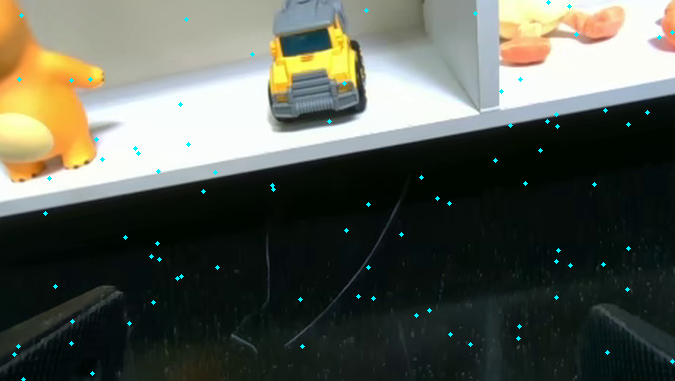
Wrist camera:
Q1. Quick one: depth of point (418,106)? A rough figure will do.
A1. Looks like 313 millimetres.

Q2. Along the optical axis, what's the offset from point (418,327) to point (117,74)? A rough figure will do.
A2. By about 182 millimetres.

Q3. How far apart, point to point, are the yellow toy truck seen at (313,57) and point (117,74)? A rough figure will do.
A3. Estimated: 263 millimetres.

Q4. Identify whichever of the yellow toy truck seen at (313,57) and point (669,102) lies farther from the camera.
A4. Point (669,102) is the more distant one.

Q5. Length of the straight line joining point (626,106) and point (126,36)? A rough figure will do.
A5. Somewhere around 459 millimetres.

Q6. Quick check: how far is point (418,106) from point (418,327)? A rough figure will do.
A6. Close to 140 millimetres.

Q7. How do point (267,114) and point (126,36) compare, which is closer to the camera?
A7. Should be point (267,114).

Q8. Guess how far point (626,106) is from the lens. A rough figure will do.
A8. It's roughly 415 millimetres from the lens.

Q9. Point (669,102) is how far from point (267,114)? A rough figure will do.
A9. roughly 346 millimetres

